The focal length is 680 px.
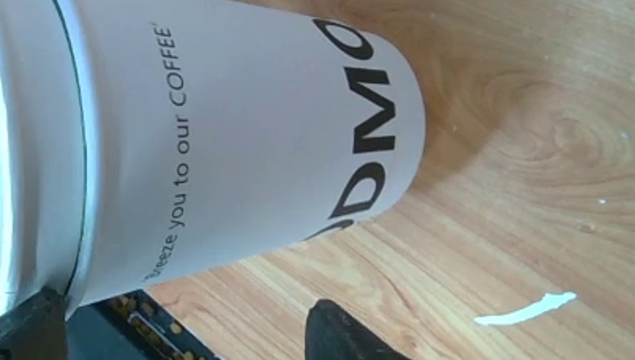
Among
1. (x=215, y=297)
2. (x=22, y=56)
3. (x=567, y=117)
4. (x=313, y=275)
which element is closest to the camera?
(x=22, y=56)

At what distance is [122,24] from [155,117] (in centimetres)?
2.1

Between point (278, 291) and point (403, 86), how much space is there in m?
0.114

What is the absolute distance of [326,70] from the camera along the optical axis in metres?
0.181

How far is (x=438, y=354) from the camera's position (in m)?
0.247

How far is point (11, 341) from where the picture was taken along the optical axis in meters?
0.103

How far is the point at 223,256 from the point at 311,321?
1.75 inches

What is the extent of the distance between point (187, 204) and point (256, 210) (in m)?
0.022

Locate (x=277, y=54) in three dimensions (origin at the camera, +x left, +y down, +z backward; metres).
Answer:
(0.011, -0.031, -0.171)

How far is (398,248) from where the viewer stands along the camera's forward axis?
0.248 meters

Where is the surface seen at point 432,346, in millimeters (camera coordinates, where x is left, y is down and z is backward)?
(-40, 60, -248)

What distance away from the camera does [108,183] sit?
130 millimetres

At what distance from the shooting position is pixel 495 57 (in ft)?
0.706

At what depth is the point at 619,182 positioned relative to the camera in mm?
203

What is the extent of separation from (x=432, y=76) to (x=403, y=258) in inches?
2.53

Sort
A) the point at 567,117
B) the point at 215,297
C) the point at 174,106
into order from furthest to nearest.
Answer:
the point at 215,297
the point at 567,117
the point at 174,106

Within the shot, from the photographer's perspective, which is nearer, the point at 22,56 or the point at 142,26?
the point at 22,56

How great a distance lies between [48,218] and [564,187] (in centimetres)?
15.0

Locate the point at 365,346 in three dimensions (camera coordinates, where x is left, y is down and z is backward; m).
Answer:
(-0.007, 0.027, -0.109)

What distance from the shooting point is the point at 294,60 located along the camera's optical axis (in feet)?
0.571

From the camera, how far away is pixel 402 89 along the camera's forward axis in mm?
208

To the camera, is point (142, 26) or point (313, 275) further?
point (313, 275)

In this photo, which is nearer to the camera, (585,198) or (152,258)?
(152,258)
